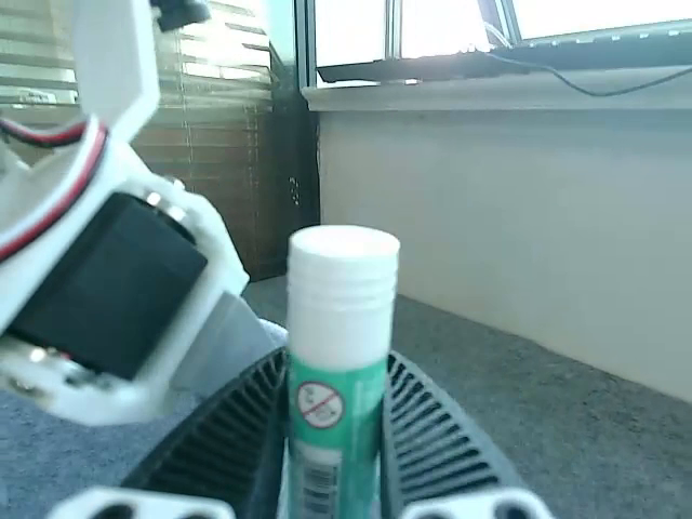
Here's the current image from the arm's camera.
Input: Guess how far the glue stick located at 336,368 is from the lens. Use metres. Return JSON.
Output: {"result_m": 0.098}
Input: Say the depth of point 567,125. Use metres. Return JSON.
Output: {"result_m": 0.459}
Input: How far apart are the glue stick located at 336,368 and point 218,144 in real space, point to point? Use metres. Return JSON.
Output: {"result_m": 0.667}
Input: Please tell me the depth of point 458,213 as seen from the camera. Use metres. Return JSON.
Output: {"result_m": 0.579}
Input: Looking at this photo, what's the depth of point 231,338? Use metres. Return JSON.
Output: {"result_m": 0.133}
Input: How far is point 218,144 from where the picture was taken? Use metres. Return JSON.
Output: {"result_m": 0.706}
Input: Camera distance of point 384,84? Use metres. Return JSON.
Output: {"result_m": 0.616}
